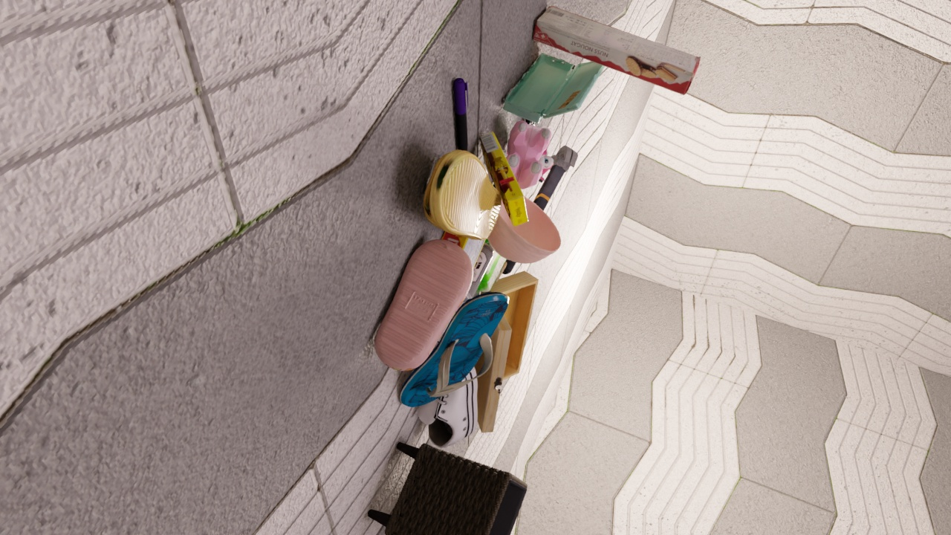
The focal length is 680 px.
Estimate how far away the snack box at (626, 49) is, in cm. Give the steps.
Opposite edges: (536, 20), (694, 77)
True span across the line of sight ≈ 28.0 cm
Apparent span = √((694 - 536)² + (77 - 20)²) = 168 px
Depth = focal length · true span / apparent span = 680 · 28.0 / 168 = 113.3 cm
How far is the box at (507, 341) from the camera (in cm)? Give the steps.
Opposite edges: (516, 273), (484, 432)
True span across the line of sight ≈ 32.9 cm
Apparent span = √((516 - 484)² + (432 - 273)²) = 162 px
Depth = focal length · true span / apparent span = 680 · 32.9 / 162 = 138.1 cm
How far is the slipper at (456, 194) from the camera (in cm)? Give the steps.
Opposite edges: (460, 149), (460, 237)
True span across the line of sight ≈ 11.9 cm
Apparent span = 237 - 149 = 88 px
Depth = focal length · true span / apparent span = 680 · 11.9 / 88 = 92.0 cm
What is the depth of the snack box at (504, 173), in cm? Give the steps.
Opposite edges: (483, 133), (524, 223)
True span across the line of sight ≈ 15.1 cm
Apparent span = √((524 - 483)² + (223 - 133)²) = 99 px
Depth = focal length · true span / apparent span = 680 · 15.1 / 99 = 103.7 cm
